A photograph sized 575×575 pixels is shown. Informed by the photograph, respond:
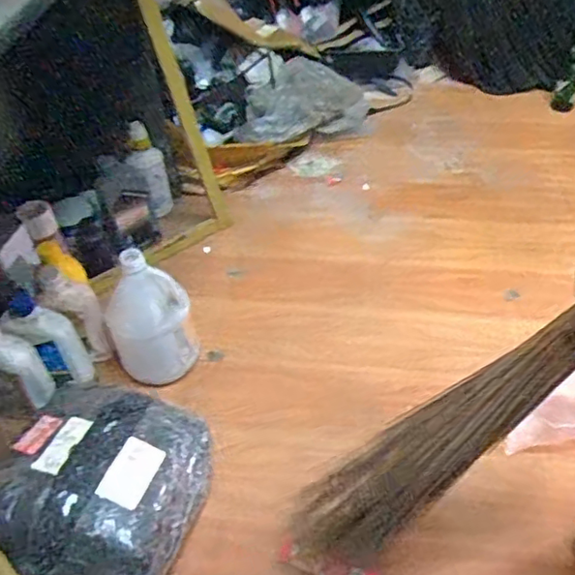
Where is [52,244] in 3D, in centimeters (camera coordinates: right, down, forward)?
(-43.0, -7.9, 108.8)

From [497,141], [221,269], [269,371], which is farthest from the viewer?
[497,141]

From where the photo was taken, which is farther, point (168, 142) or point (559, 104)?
point (559, 104)

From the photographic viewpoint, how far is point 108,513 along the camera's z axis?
771 mm

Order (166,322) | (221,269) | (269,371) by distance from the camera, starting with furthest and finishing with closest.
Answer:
(221,269) > (269,371) > (166,322)

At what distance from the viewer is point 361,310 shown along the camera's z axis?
3.980 feet

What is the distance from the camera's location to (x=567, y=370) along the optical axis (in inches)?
23.08

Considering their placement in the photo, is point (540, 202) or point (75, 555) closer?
point (75, 555)

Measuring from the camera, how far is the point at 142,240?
1.251 meters

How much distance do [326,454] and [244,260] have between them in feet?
1.531

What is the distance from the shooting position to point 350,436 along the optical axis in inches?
40.73

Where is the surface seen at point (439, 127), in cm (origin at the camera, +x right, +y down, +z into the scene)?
(41.6, -43.8, 162.1)

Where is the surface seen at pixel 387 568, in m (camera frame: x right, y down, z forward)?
(0.150, 0.422, 0.891)

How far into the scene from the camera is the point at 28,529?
29.38 inches

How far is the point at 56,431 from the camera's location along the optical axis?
86.2 centimetres

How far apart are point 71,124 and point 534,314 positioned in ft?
3.091

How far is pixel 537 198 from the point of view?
4.608ft

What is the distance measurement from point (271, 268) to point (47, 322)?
19.13 inches

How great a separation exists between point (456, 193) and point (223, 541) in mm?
957

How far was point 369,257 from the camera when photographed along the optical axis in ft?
4.274

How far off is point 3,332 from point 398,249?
805mm

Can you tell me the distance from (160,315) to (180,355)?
101 mm

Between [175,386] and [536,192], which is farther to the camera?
[536,192]
